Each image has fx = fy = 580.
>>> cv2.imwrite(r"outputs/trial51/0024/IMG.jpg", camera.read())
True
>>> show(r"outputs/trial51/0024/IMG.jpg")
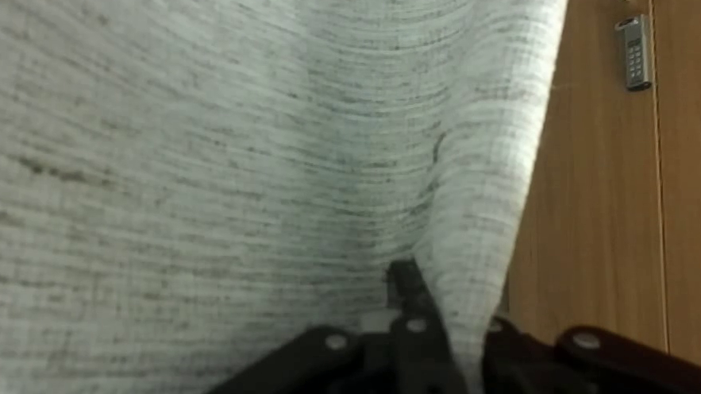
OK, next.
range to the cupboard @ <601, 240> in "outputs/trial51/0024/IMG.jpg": 1.143 m
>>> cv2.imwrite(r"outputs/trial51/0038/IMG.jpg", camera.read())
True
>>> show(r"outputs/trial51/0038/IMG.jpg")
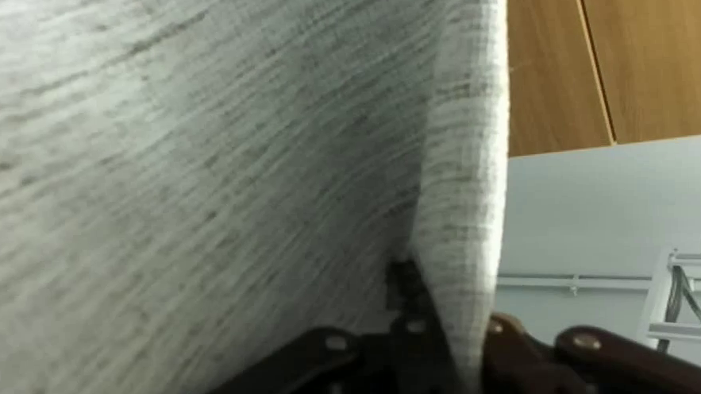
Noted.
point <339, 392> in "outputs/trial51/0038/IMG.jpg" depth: 0.117 m
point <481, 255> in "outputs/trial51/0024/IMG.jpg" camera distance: 0.140 m
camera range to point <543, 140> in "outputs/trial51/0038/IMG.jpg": 0.857 m
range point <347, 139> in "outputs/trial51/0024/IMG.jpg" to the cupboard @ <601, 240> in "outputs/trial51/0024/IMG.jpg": 1.083 m
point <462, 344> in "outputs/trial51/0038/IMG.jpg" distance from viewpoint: 0.126 m
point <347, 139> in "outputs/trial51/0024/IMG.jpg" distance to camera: 0.176 m
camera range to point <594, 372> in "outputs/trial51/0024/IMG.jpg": 0.116 m
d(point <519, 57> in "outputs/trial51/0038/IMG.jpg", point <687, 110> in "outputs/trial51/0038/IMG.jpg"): 0.212 m
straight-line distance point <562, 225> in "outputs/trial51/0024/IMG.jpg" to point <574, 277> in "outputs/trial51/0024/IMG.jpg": 0.107 m
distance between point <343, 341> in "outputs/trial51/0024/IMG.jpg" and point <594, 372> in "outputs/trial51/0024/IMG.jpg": 0.049 m
